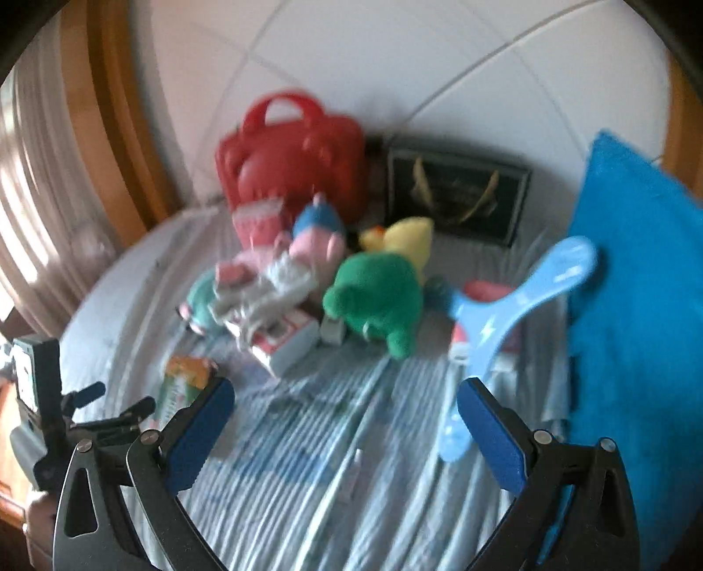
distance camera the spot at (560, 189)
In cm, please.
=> approximately 44.7 cm
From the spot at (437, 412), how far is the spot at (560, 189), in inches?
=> approximately 22.8 in
